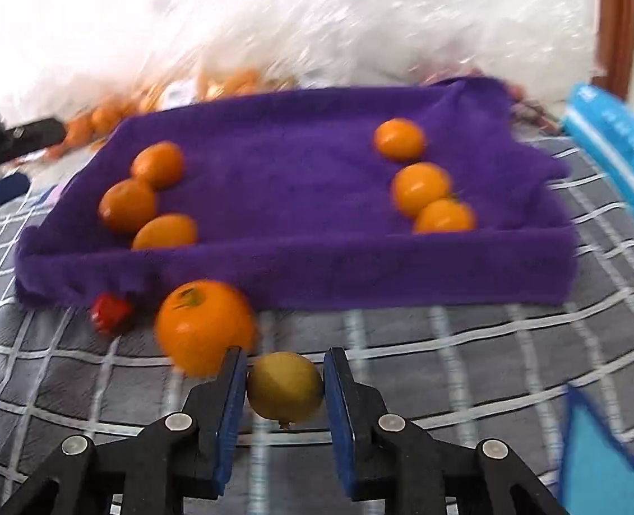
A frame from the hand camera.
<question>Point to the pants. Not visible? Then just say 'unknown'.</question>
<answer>unknown</answer>
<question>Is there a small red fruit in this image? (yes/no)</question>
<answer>yes</answer>
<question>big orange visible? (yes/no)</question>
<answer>yes</answer>
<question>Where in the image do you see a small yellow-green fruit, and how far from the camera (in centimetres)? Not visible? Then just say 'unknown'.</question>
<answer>(x=286, y=386), 10.1 centimetres</answer>
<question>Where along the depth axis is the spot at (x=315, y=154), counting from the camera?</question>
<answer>approx. 26.5 centimetres</answer>
